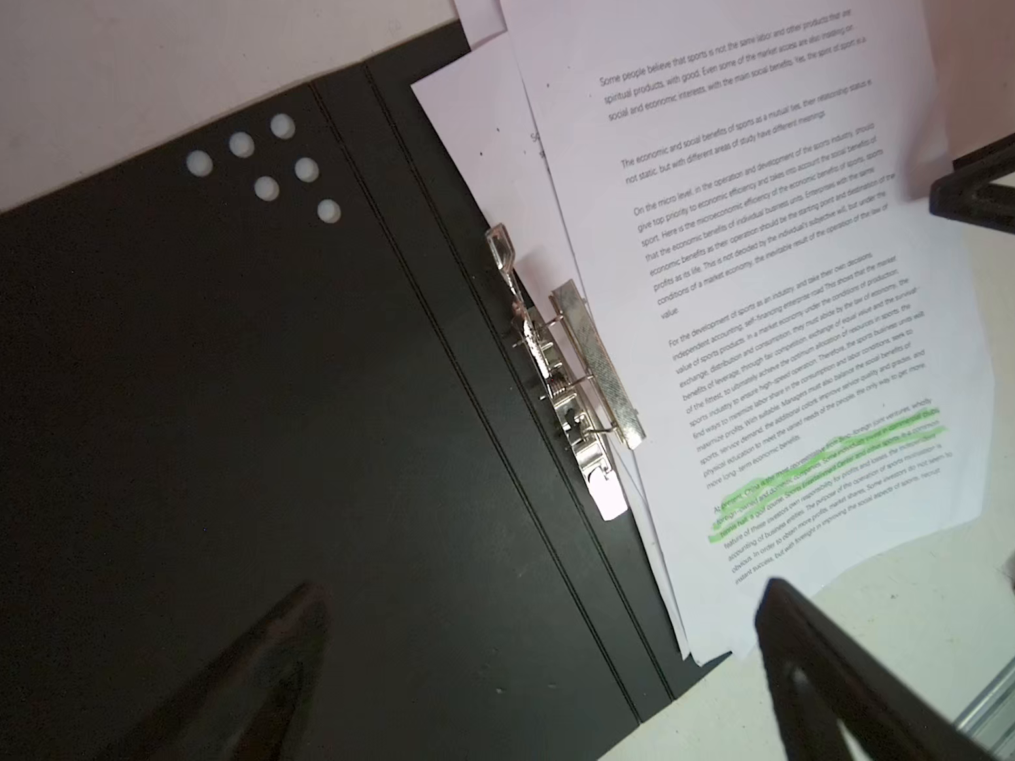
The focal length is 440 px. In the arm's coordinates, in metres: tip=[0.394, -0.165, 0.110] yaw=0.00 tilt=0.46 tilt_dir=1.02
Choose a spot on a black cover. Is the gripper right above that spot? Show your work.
Black cover: at (220, 394)
Where the gripper would land: (474, 472)
Offset right in the image ≈ -0.091 m
Offset up in the image ≈ 0.035 m
Image right, in the arm's axes = (cos(yaw), sin(yaw)) = (cos(0.00), sin(0.00)) = (1.000, 0.000)
Image up, in the arm's axes = (-sin(yaw), cos(yaw)) = (0.000, 1.000)
Move = offset right × image right + offset up × image up = -0.091 × (1.000, 0.000) + 0.035 × (0.000, 1.000) = (-0.091, 0.035) m
New position = tip + move = (0.394, -0.165) + (-0.091, 0.035) = (0.303, -0.130) m
Length of the move = √((-0.091)² + 0.035²) = 0.097 m
Lined up (within 0.02 m)? 0.097 ≥ 0.02, so no
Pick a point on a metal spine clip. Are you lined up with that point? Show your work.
Metal spine clip: at (582, 424)
Where the gripper would land: (474, 472)
Offset right in the image ≈ 0.048 m
Offset up in the image ≈ 0.017 m
Image right, in the arm's axes = (cos(yaw), sin(yaw)) = (cos(0.00), sin(0.00)) = (1.000, 0.000)
Image up, in the arm's axes = (-sin(yaw), cos(yaw)) = (0.000, 1.000)
Move = offset right × image right + offset up × image up = 0.048 × (1.000, 0.000) + 0.017 × (0.000, 1.000) = (0.048, 0.017) m
New position = tip + move = (0.394, -0.165) + (0.048, 0.017) = (0.442, -0.148) m
Length of the move = √(0.048² + 0.017²) = 0.051 m
Lined up (within 0.02 m)? 0.051 ≥ 0.02, so no
